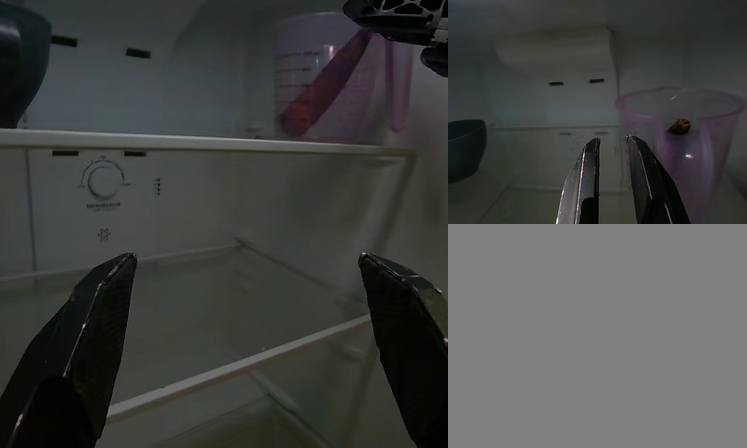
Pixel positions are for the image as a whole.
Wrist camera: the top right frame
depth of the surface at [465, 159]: 25cm
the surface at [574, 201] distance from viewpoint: 6cm
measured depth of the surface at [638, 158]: 9cm
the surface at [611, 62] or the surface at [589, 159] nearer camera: the surface at [589, 159]
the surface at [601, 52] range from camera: 28cm
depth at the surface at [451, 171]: 24cm
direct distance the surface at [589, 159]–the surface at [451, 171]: 25cm
